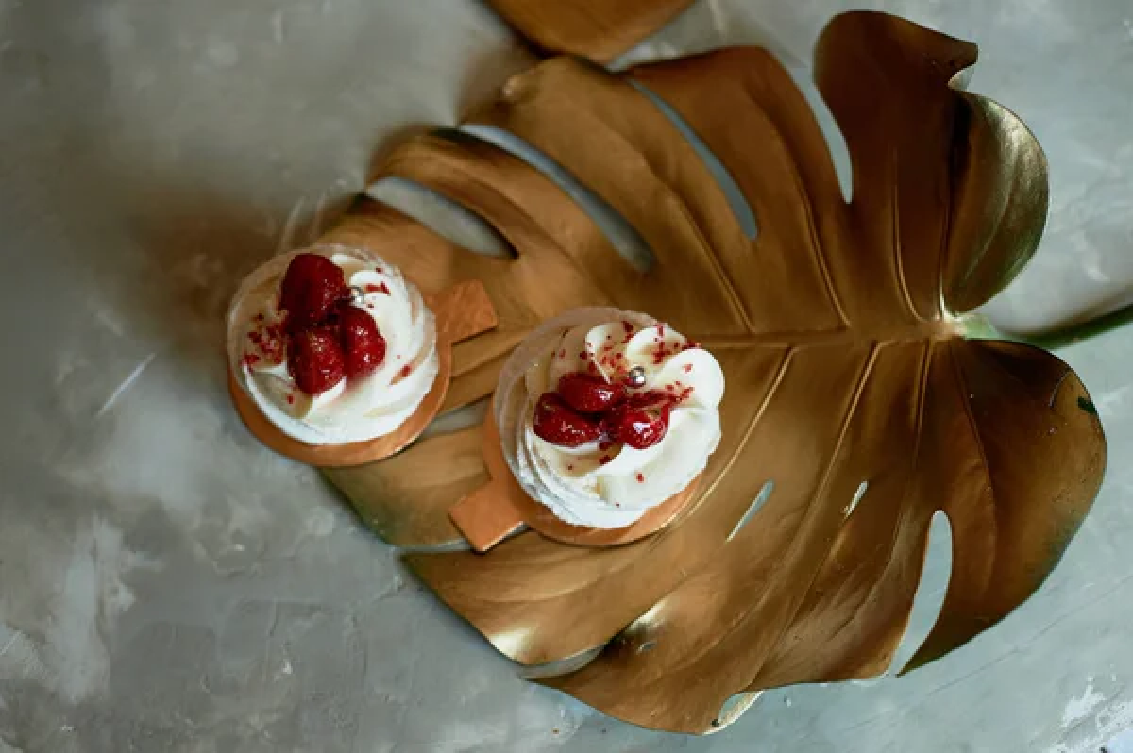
Would the golden monstera leaf located at (782, 353) make it through a 10 cm-wide passage?
=> No
Let's figure out how wide the strawberry piece located at (310, 291) is. I need it in cm.
=> 1.7
Is the pavlova dessert located at (607, 416) more than 12 cm wide, edge to edge?
=> No
